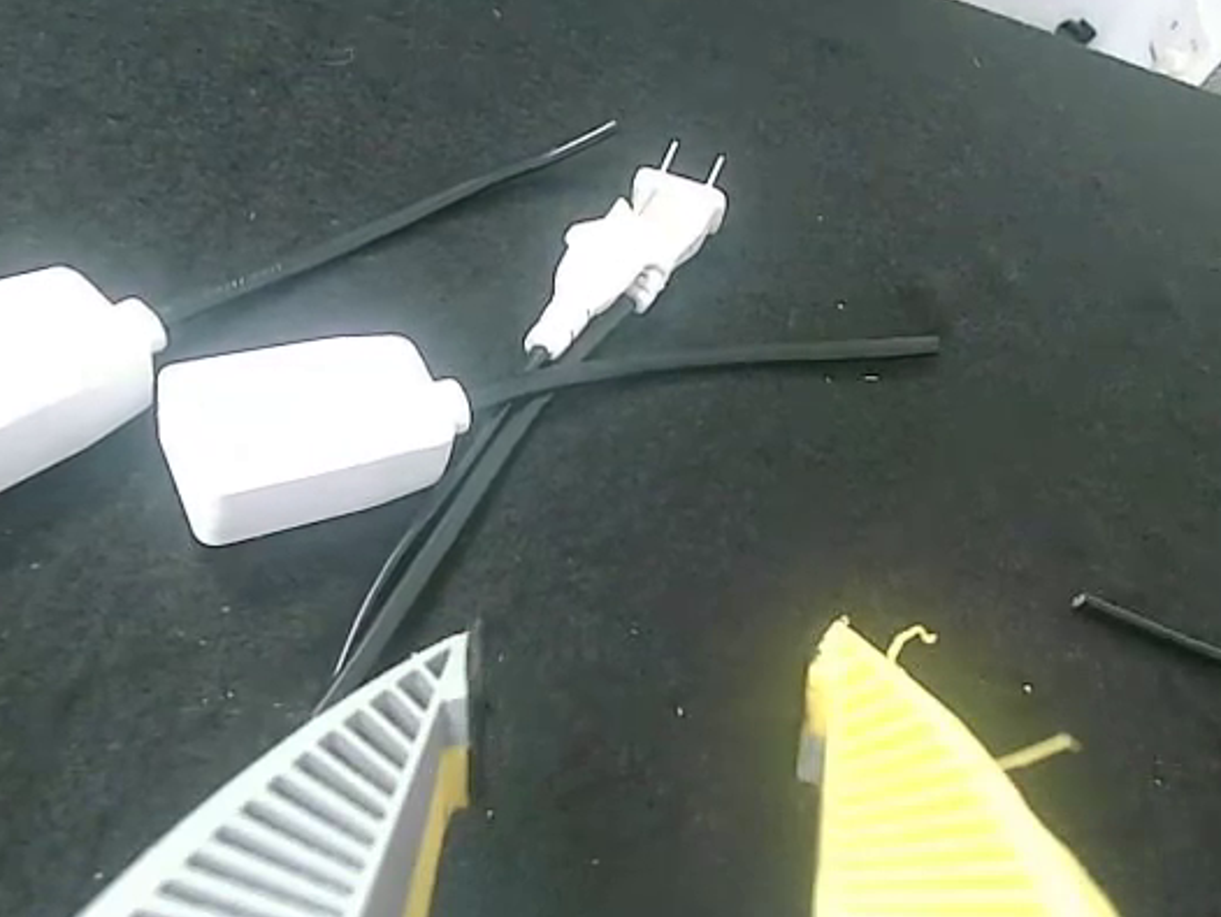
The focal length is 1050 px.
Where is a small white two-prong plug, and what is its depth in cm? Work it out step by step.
Pixel: (630, 244)
Edges: (578, 224), (655, 301)
Size in the image = sqrt((655 - 578)^2 + (301 - 224)^2) = 109 px
Actual size: about 2.6 cm
Depth = focal length * actual size / size in the image = 1050 * 2.6 / 109 = 25.0 cm
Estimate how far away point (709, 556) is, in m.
0.222
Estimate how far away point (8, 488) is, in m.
0.190
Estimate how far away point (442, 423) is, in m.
0.200
